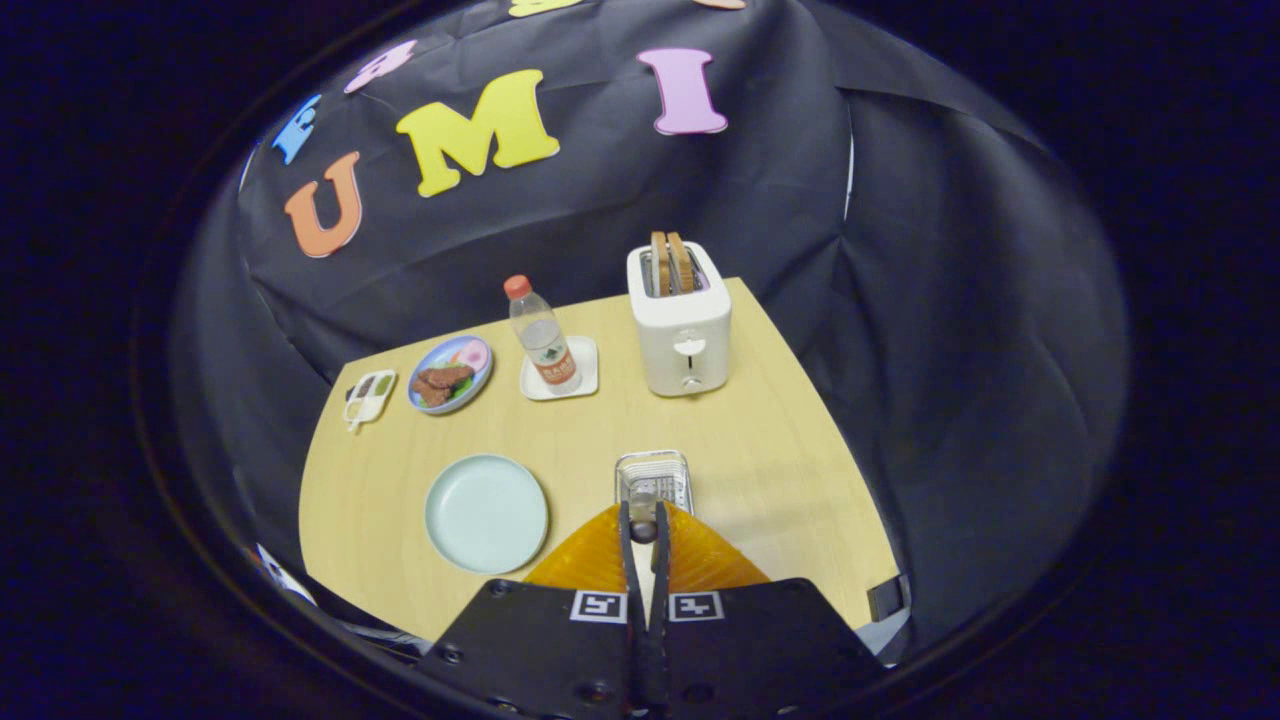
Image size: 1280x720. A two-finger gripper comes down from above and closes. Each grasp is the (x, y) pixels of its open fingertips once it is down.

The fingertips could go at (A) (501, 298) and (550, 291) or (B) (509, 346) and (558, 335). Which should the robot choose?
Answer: A

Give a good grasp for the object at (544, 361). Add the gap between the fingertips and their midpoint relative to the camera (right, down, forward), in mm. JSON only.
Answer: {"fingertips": [[498, 312], [535, 283]], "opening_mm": 72, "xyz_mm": [-169, -102, 381]}

